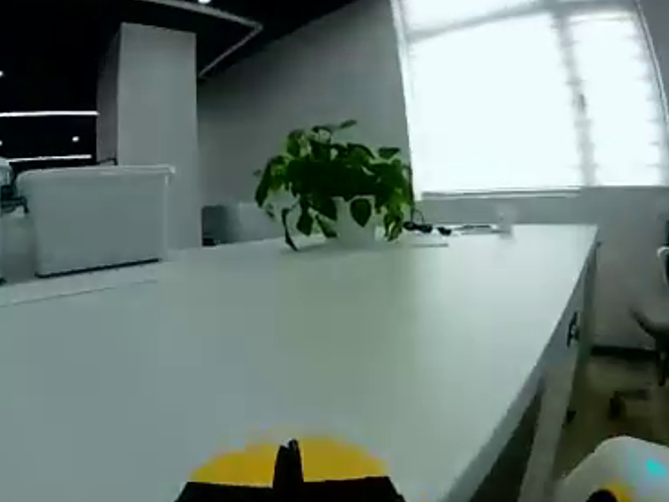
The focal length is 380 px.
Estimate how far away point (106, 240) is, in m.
0.84
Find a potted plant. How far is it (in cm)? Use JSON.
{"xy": [340, 186], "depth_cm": 93.5}
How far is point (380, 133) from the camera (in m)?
2.78
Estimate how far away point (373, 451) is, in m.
0.13
